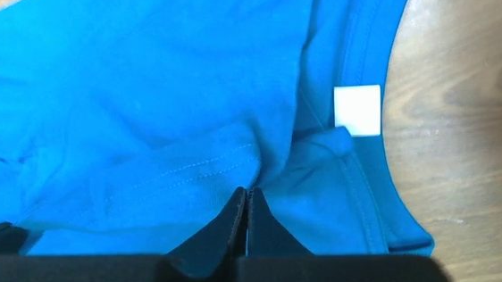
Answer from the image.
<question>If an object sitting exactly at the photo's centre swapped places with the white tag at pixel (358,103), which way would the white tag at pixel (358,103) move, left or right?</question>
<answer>left</answer>
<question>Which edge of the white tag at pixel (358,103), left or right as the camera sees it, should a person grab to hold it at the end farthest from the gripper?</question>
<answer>right</answer>
